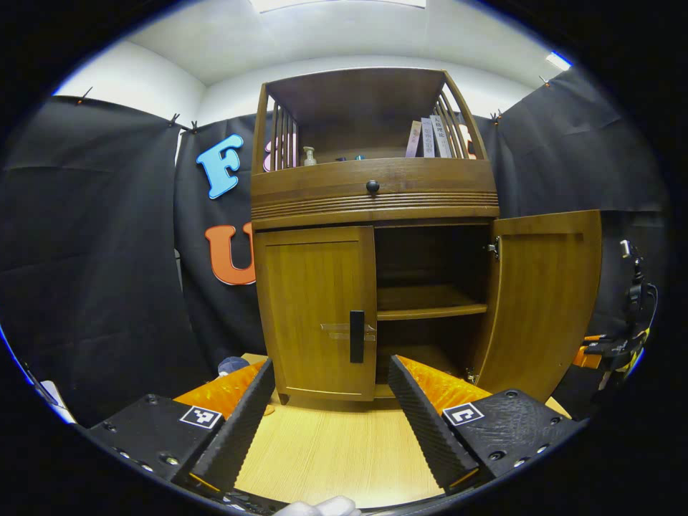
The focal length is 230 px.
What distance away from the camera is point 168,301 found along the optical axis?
0.739 metres

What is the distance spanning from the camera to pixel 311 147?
2.422ft

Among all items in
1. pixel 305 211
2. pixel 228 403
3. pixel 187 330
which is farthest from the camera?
pixel 187 330

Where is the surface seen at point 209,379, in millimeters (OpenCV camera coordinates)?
(-655, 679, 835)

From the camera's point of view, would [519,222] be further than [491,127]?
No

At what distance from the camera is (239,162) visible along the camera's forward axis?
34.37 inches

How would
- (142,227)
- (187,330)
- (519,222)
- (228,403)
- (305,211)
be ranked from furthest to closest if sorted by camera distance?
(187,330)
(142,227)
(305,211)
(519,222)
(228,403)

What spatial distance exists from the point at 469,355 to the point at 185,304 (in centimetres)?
112.3

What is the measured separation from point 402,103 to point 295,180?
54.2 centimetres

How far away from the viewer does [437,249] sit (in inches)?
30.51

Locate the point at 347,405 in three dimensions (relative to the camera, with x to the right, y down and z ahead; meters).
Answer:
(0.017, 0.506, 0.562)

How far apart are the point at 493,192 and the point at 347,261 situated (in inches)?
14.55

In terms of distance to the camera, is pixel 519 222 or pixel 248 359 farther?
pixel 248 359

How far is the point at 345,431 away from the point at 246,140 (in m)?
1.299

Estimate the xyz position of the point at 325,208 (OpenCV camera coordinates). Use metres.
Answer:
(-0.038, -0.115, 0.459)

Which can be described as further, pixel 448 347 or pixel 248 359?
pixel 248 359

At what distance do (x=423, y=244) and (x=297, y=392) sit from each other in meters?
0.681

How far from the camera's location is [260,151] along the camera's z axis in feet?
1.624

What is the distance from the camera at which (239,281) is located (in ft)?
2.940

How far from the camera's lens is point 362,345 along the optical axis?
454 millimetres

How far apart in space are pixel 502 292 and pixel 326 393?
520 millimetres

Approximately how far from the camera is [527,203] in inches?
32.96

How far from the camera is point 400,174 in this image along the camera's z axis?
1.430ft
